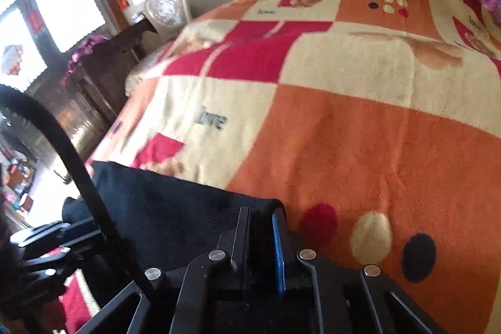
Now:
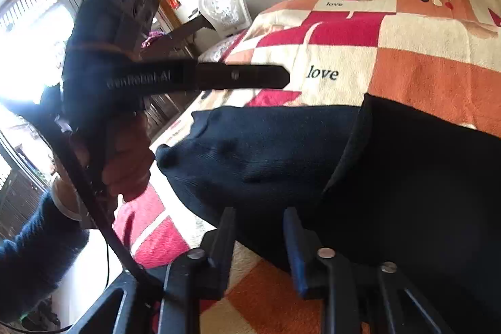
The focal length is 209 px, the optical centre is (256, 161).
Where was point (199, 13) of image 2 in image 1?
[144, 16]
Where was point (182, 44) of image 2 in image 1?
[129, 46]
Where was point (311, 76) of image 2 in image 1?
[199, 122]
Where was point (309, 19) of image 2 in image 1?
[234, 32]
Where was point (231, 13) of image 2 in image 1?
[174, 16]
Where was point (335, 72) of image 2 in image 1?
[223, 119]
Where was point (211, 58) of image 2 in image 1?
[149, 66]
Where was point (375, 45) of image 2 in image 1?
[276, 81]
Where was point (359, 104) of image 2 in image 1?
[234, 173]
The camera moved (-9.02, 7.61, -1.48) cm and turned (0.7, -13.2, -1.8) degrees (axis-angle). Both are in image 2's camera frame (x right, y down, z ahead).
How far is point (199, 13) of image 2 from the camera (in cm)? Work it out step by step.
Same point in image 1: (144, 16)
Lens distortion: too large to triangulate
Estimated depth ≈ 141.2 cm
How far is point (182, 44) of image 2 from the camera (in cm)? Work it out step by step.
Same point in image 1: (129, 46)
Lens distortion: too large to triangulate
Estimated depth ≈ 209.9 cm
